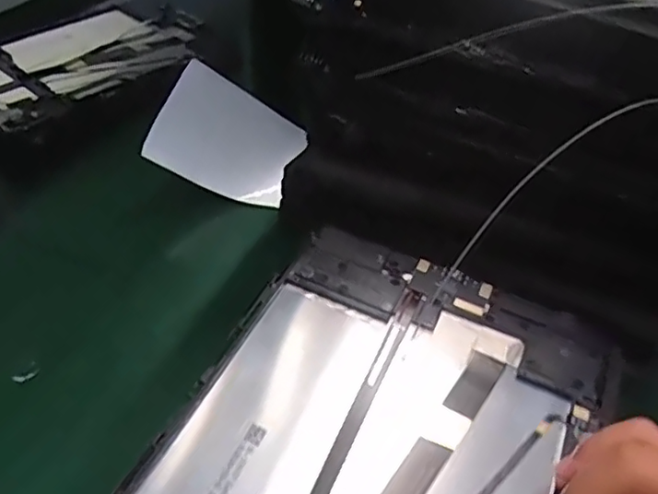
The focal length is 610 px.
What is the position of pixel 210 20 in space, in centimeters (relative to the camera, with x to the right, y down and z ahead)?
(-11.5, -21.9, 59.7)

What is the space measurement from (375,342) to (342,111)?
0.389ft

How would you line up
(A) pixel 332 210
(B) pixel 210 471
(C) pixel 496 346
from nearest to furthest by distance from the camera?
1. (B) pixel 210 471
2. (C) pixel 496 346
3. (A) pixel 332 210

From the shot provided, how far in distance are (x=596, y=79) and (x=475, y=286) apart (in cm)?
10.1

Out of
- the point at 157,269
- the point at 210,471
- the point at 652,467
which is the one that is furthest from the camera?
the point at 157,269

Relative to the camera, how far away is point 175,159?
0.413 m

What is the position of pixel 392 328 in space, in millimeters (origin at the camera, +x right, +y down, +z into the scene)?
(27, 35, 263)

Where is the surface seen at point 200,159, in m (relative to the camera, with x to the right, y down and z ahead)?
(-0.089, -0.060, 0.422)

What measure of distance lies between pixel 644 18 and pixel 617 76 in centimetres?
2.2

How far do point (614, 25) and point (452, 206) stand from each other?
10.9 cm

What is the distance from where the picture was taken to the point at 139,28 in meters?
0.596

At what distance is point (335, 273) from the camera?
284 millimetres

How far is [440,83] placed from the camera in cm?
27.8

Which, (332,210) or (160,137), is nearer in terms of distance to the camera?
(332,210)

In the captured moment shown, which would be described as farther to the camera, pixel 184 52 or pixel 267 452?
pixel 184 52

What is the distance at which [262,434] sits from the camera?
0.228 m

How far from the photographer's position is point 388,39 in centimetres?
27.6

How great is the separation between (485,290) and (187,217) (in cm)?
21.7

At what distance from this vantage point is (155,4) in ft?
2.076

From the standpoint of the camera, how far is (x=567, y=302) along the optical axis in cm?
34.1

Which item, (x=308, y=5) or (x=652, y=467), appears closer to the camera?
(x=652, y=467)

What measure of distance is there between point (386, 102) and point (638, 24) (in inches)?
4.25

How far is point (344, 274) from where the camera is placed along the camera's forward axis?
28.4 centimetres
